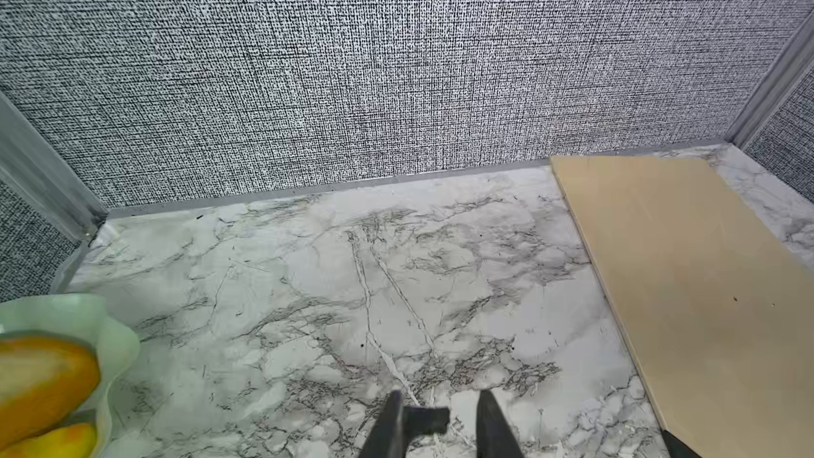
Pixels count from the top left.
What distance is the large pale rectangular plywood board at x=765, y=375 from the camera at? Answer in centimetres.
=> 34.7
side-to-side offset of the large pale rectangular plywood board at x=765, y=375 from fingertips
Answer in centimetres. Count left as positive.
=> -35.4
I'm aiming for the green bowl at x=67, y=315: left or right from here?
=> left
Report the depth value at the green bowl. Answer in centimetres.
=> 30.5
